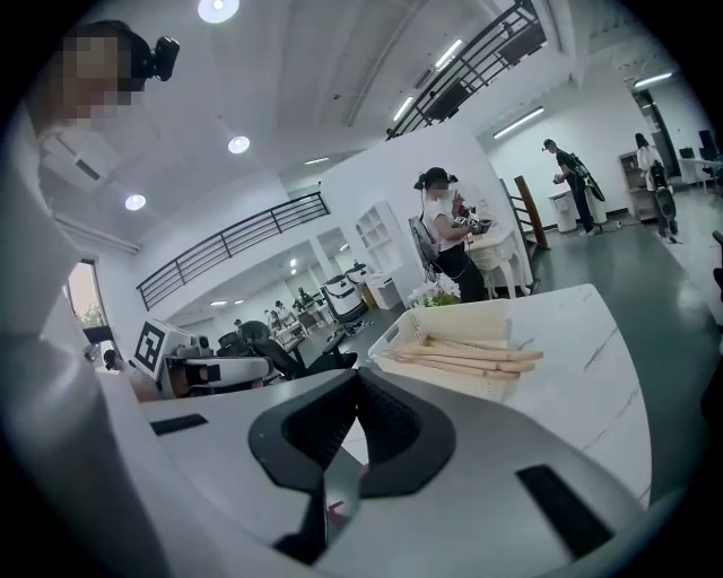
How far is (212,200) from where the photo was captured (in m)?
3.46

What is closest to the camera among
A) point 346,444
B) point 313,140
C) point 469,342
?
point 346,444

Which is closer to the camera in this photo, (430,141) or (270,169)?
(430,141)

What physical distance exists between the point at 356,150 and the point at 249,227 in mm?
4541

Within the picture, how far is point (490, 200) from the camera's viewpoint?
4.720ft

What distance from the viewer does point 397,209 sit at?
262.7cm

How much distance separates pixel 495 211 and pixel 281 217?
4.73 m

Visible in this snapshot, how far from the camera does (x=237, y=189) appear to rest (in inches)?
148.49

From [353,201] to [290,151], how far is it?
9.444ft

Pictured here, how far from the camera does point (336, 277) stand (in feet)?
12.82

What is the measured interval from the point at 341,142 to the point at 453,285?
632.6 cm

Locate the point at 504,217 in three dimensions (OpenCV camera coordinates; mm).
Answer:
(1497, -726, 1402)

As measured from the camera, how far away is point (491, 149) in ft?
8.08

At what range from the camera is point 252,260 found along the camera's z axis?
12.780 ft

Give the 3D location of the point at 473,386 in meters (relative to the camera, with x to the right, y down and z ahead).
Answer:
(0.213, 0.190, 0.260)

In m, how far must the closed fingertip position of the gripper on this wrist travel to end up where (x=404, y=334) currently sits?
0.53

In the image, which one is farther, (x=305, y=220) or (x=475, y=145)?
(x=305, y=220)

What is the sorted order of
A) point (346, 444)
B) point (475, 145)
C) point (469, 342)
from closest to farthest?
point (346, 444) → point (469, 342) → point (475, 145)

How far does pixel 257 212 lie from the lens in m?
4.01

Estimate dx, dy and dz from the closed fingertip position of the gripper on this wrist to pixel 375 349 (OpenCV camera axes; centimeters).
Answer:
(5.1, 14.4, 40.4)

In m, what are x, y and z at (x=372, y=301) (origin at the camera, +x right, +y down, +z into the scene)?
(0.245, 0.361, 3.892)

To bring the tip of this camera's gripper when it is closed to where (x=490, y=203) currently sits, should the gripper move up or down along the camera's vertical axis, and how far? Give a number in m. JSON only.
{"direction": "up", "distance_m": 0.938}

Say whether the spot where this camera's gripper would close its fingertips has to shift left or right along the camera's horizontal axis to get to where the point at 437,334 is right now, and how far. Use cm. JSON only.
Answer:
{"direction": "right", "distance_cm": 28.6}

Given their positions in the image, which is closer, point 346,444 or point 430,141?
point 346,444

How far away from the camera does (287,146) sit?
3824 millimetres

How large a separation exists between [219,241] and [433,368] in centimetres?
515.7

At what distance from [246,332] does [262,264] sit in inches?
150.00
